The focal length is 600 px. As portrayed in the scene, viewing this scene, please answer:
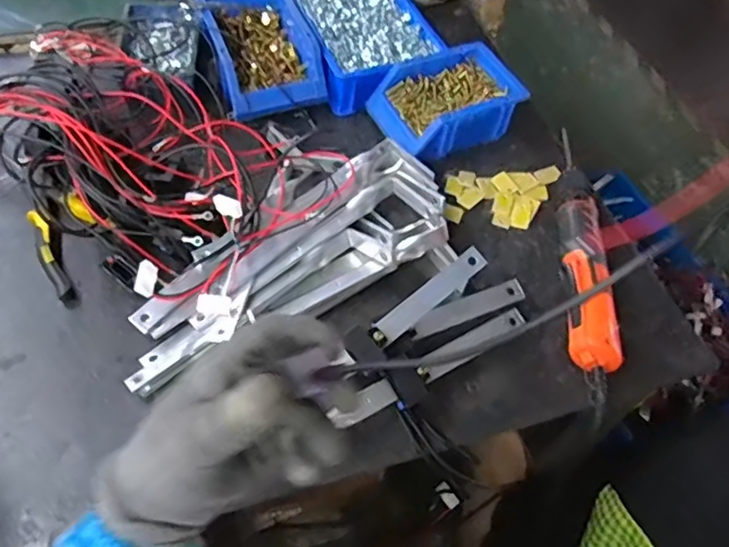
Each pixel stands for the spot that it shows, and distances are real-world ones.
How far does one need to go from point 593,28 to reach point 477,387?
6.824 feet

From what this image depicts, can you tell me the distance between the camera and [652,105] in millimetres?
2002

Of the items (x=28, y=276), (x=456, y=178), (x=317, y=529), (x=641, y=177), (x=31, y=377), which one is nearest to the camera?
(x=31, y=377)

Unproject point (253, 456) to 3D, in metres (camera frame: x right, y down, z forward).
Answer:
(-0.063, 0.104, 0.349)

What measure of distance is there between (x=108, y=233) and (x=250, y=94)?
9.32 inches

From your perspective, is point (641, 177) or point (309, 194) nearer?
point (309, 194)

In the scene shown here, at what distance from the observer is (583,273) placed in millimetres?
578

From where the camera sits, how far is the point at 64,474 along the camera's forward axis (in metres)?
0.474

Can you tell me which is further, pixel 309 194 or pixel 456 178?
pixel 456 178

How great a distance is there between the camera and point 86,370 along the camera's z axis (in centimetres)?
52.9

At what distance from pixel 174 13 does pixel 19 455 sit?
1.749 feet

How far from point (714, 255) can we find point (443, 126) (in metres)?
1.377

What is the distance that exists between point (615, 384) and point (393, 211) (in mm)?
273

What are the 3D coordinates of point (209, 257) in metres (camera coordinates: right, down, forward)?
(-0.145, -0.016, 0.563)

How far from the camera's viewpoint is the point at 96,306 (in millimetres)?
562

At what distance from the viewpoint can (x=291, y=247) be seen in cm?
57.8

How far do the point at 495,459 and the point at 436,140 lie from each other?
0.482m

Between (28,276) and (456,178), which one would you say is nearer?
(28,276)

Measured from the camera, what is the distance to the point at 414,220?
2.109 feet

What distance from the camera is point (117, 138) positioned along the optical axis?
61.2cm

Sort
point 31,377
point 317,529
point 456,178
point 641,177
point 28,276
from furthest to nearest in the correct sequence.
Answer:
point 641,177 → point 317,529 → point 456,178 → point 28,276 → point 31,377

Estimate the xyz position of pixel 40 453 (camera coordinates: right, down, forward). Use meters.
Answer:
(-0.257, 0.142, 0.483)

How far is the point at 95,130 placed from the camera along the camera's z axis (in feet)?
1.902
